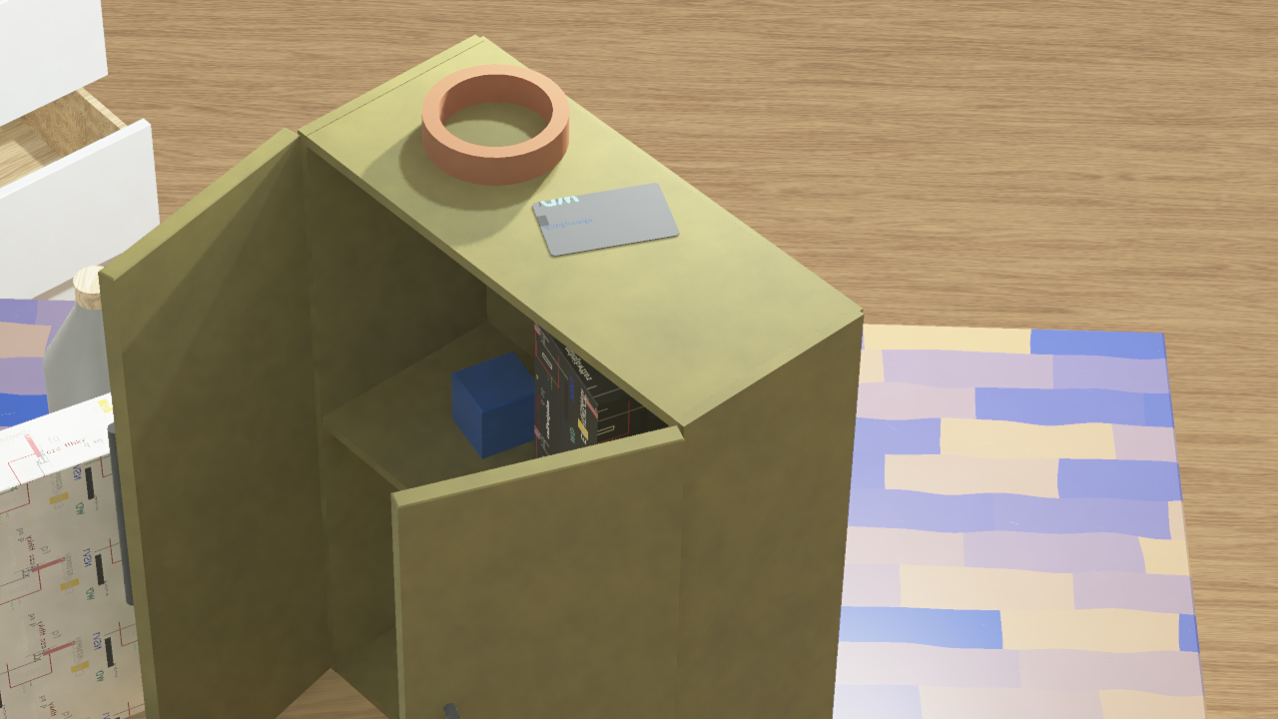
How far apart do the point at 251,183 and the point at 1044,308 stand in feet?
6.802

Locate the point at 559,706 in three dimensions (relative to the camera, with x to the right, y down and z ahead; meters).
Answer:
(-0.051, 0.223, 2.432)

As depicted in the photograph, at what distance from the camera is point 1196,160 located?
4.630 metres

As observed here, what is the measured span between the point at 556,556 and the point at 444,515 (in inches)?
3.65

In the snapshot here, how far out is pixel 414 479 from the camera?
2644 mm

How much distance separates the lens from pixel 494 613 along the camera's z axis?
2.351m

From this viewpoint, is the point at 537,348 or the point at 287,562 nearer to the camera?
the point at 537,348

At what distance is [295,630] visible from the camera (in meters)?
2.799

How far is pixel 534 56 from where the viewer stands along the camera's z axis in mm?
4757

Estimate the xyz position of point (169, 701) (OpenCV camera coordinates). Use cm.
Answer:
(-33.5, 24.4, 269.0)

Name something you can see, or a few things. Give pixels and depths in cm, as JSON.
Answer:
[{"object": "card", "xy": [605, 219], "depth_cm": 245.4}]

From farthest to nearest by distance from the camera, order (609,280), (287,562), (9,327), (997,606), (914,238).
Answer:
1. (914,238)
2. (9,327)
3. (997,606)
4. (287,562)
5. (609,280)

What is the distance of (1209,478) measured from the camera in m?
4.224

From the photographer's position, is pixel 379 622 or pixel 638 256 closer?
pixel 638 256

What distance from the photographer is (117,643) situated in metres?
2.777

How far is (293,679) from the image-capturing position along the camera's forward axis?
2.829m

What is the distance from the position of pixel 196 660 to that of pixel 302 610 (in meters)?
0.122

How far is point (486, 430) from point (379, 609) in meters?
0.281
